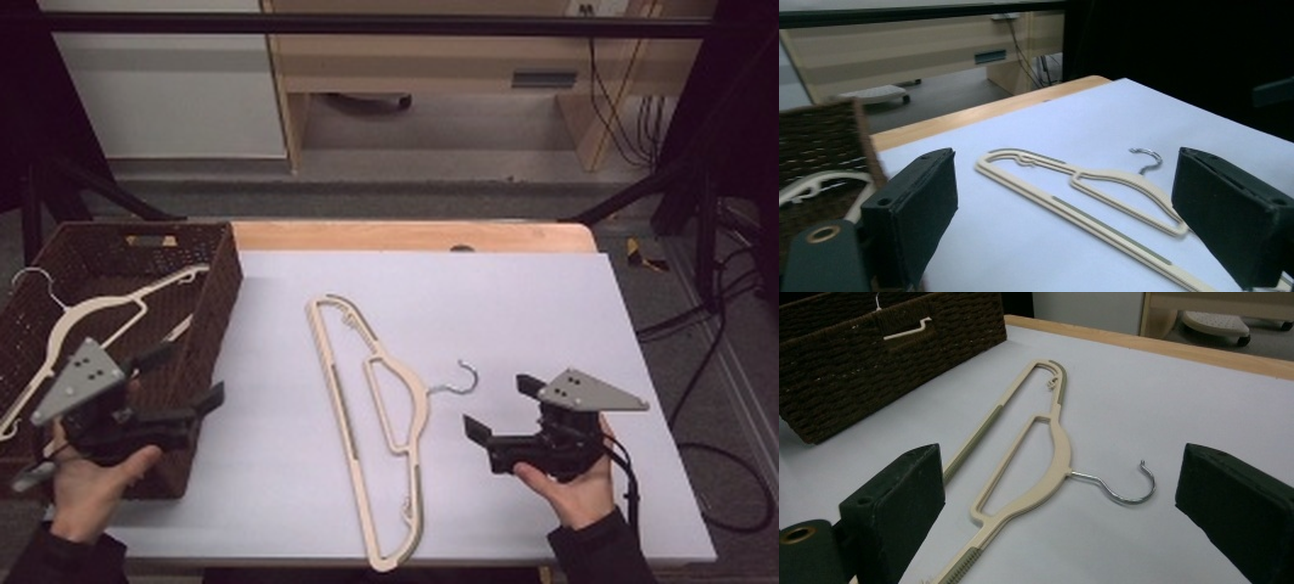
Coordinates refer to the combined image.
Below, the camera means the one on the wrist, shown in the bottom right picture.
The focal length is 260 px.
additional distance point (1117, 444) beyond point (1006, 533) (cm): 6.0
sensor-to-basket near (871, 359) distance (cm): 36.0
spatial distance the basket near (871, 359) to point (1006, 533) (cm): 30.7
nearer the camera, point (1147, 382) or point (1166, 349): point (1147, 382)
extra camera distance point (1099, 316) compared to point (1091, 410) (cm): 115.6
point (1125, 552) / point (1166, 349) distance (cm): 38.8
point (1125, 552) distance to camera (cm): 20.5
